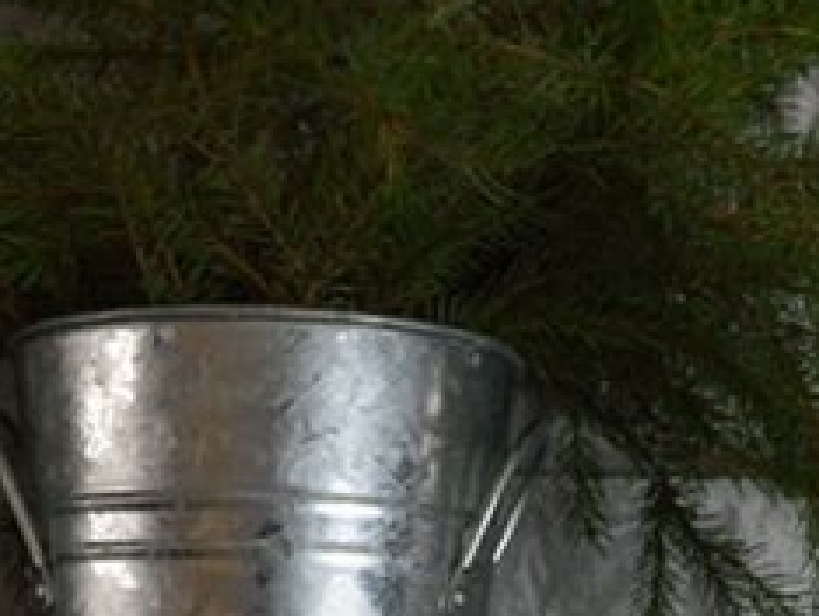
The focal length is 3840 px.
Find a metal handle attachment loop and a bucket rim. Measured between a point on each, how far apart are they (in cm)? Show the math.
Metal handle attachment loop: pixel (502, 509), depth: about 137.1 cm
Bucket rim: pixel (264, 316), depth: about 129.1 cm
Gap in the image plane: about 10.1 cm
Depth gap = 137.1 - 129.1 = 8.0 cm
Total distance = sqrt(gap in the image plane^2 + depth gap^2) = sqrt(10.1^2 + 8.0^2) = 12.9 cm
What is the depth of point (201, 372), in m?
1.293
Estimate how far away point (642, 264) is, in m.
1.410
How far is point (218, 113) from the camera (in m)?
1.313
